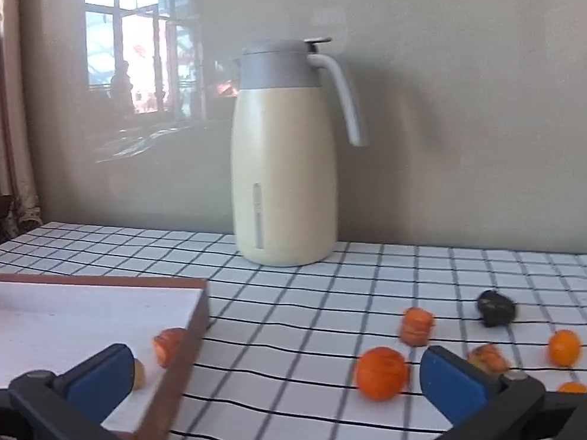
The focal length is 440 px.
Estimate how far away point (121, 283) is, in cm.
41.9
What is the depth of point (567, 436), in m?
0.059
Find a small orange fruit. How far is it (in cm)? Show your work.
Location: (379, 367)
Edges: (354, 373), (408, 373)
Size in the image = 408 - 354 = 54 px
True size: about 3.9 cm
Depth = focal length * true size / size in the image = 440 * 3.9 / 54 = 31.8 cm
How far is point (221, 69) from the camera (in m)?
0.641
